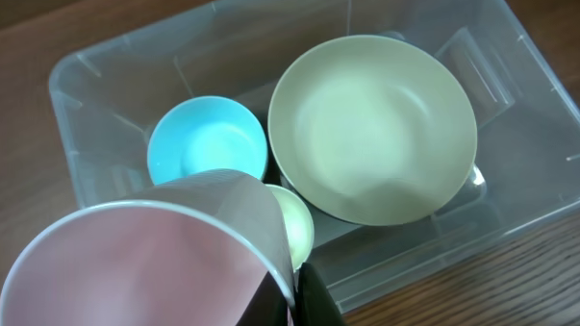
> How far would I have to move to get from the point at (18, 113) to the point at (207, 311) in a straight line (centimetres)? No need to be exact.
44
> Depth reading at the point at (18, 113) (centimetres)? No need to be exact.
41
> What distance separates the point at (207, 311) from the camera (centimetres)? No need to be exact.
13
> Guess how far the point at (482, 128) is from the lens. Give it in centimetres. No need to be exact.
32
> how much behind the point at (491, 33) is the point at (6, 34)
Give it in centimetres. No need to be exact.
16
